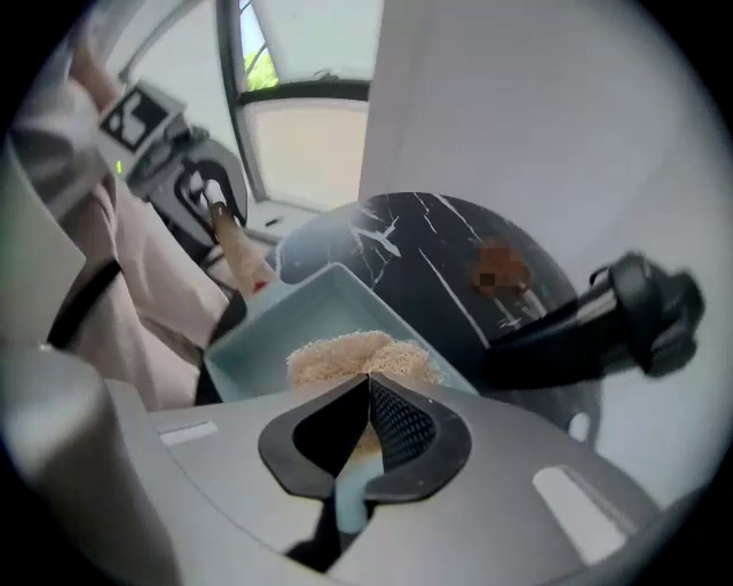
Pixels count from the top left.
Tell me if the point at (449, 282) is nearer to the camera than 10 cm.
(a) No
(b) Yes
a
Depth estimate for the point at (497, 341), please.
(a) 31.9 cm
(b) 52.7 cm
(c) 19.3 cm
c
For the point at (387, 235) and the point at (277, 261), how much farther from the camera is the first?
(a) 9.0 cm
(b) 5.2 cm
(c) 3.0 cm
b
Which one is farther, camera-wise: the point at (275, 254) or the point at (475, 151)?
(a) the point at (275, 254)
(b) the point at (475, 151)
b
what is distance between the point at (277, 261) and the point at (497, 341)
(a) 15.3 cm
(b) 7.5 cm
(c) 31.3 cm
(d) 64.1 cm
c
Say the depth of the point at (337, 388).
(a) 47.0 cm
(b) 15.3 cm
(c) 26.8 cm
(d) 8.7 cm
d
